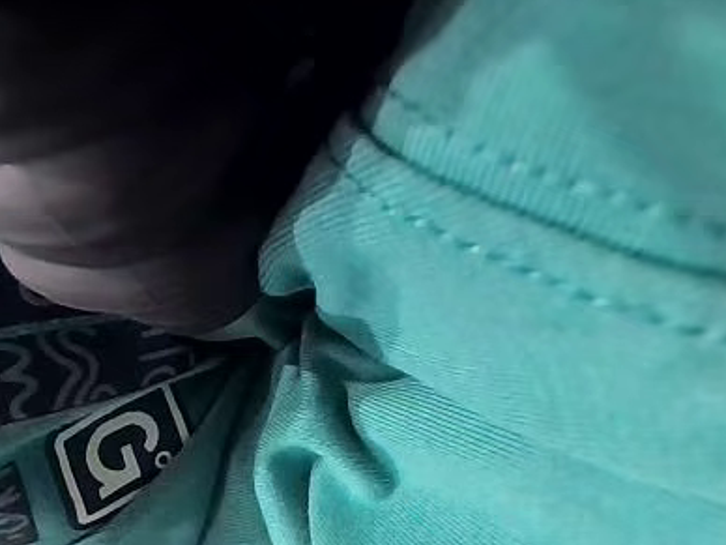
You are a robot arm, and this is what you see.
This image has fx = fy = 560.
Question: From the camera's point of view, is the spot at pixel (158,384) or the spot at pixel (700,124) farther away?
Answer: The spot at pixel (158,384).

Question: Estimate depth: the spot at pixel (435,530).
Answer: 7.1 centimeters.

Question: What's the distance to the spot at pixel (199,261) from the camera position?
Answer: 6.7 centimeters.

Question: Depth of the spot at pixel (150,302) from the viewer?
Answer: 6.6 centimeters.

